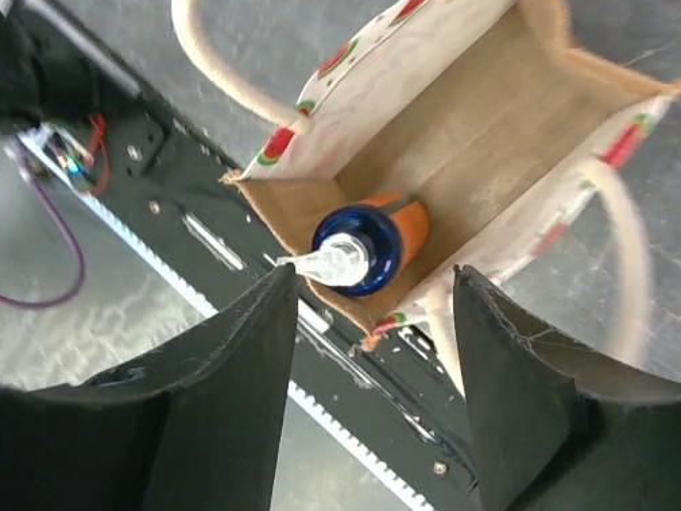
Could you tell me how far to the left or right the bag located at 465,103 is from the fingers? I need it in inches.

Something like 2.8 in to the right.

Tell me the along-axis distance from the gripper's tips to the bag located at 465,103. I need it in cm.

About 25.1 cm along the axis.

